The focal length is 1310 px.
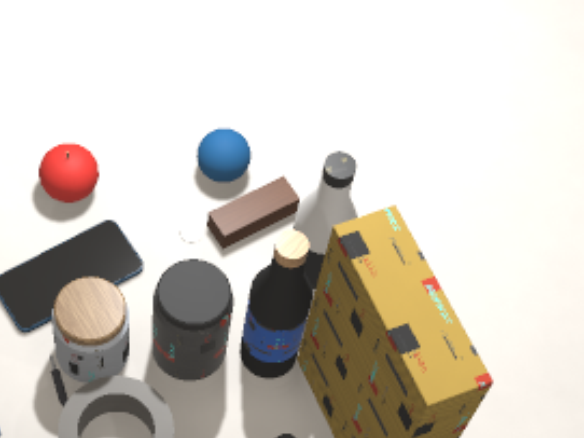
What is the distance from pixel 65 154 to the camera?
4.623 ft

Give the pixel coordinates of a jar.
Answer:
(190, 320)

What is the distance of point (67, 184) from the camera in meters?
1.40

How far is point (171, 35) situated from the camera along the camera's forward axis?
1581 millimetres

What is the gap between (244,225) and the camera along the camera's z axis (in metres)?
1.42

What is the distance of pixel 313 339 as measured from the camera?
130.3cm

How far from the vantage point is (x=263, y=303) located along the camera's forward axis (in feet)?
4.08
